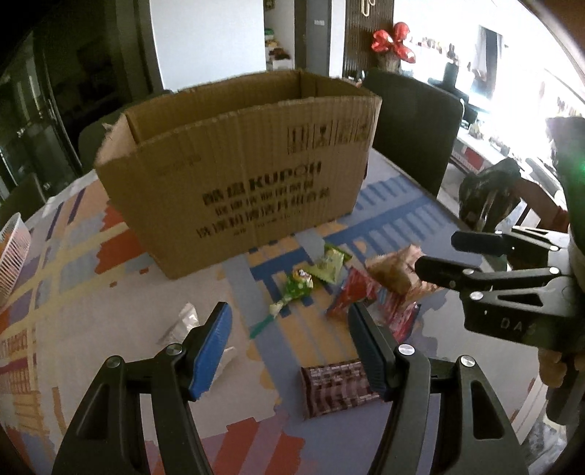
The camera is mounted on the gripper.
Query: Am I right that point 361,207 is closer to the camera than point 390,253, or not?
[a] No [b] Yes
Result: [a] No
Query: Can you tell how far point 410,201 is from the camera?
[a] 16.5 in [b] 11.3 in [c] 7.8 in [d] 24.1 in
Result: [b] 11.3 in
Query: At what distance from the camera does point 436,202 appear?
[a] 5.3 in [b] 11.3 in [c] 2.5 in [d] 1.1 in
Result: [b] 11.3 in
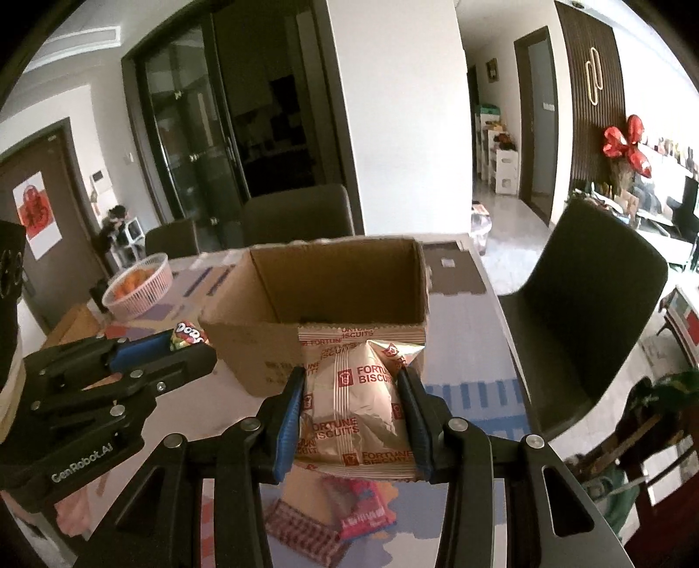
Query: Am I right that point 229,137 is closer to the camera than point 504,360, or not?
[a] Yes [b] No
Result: [b] No
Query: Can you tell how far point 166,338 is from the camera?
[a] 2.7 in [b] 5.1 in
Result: [b] 5.1 in
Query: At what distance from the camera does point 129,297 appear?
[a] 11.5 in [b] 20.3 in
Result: [b] 20.3 in
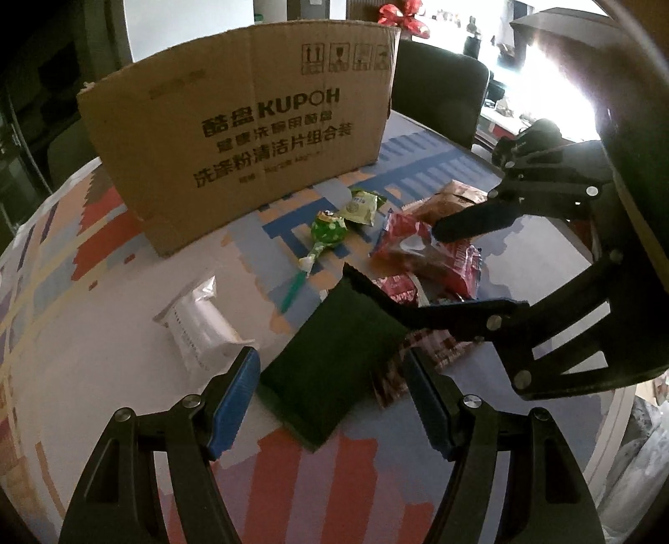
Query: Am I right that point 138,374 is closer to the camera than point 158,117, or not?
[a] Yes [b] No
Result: [b] No
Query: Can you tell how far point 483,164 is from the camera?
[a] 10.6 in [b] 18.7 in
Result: [a] 10.6 in
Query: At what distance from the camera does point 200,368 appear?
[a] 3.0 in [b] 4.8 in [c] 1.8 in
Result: [b] 4.8 in
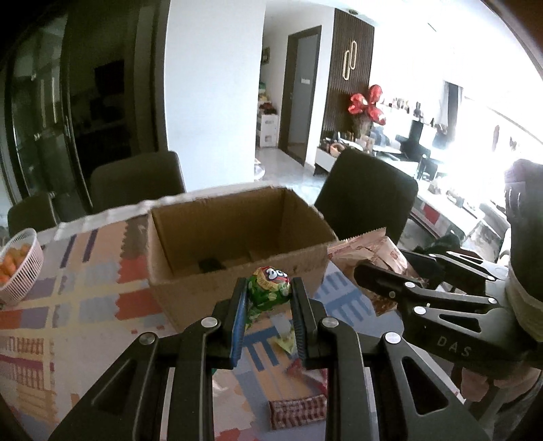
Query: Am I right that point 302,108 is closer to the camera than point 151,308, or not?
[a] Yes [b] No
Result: [b] No
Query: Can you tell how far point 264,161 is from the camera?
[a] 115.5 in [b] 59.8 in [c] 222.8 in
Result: [a] 115.5 in
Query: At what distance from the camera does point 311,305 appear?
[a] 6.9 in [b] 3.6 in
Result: [b] 3.6 in
